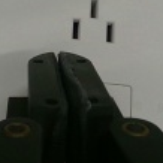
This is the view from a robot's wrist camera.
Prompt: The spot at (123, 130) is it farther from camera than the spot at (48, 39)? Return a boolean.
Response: False

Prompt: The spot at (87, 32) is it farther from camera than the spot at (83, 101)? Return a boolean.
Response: True

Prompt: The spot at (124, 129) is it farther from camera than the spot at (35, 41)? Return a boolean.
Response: False

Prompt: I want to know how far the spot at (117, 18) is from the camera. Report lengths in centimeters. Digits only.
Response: 12.5

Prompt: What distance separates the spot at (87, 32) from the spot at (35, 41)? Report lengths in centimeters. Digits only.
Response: 2.0

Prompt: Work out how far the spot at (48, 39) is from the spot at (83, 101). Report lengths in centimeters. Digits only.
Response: 4.6

